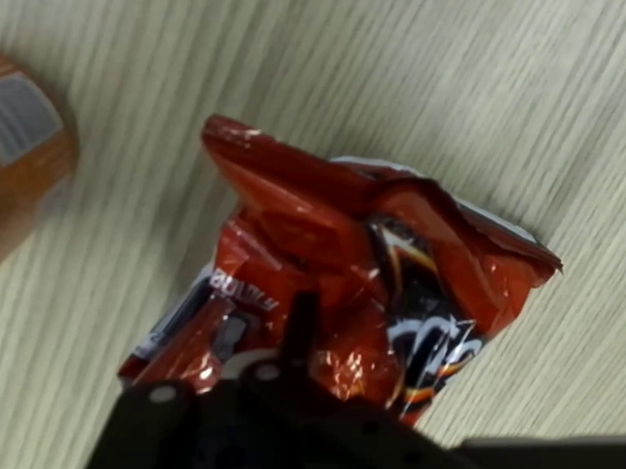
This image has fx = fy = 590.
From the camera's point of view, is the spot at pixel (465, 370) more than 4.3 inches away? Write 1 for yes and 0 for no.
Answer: 1
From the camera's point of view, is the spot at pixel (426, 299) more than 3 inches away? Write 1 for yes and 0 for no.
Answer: 1
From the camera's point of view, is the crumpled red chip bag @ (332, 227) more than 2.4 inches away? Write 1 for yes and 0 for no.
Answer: 1
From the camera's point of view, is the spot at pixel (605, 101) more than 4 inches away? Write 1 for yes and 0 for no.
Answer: 1
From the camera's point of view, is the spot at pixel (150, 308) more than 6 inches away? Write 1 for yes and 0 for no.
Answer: 1
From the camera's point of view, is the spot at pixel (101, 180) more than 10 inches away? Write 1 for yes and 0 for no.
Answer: 0
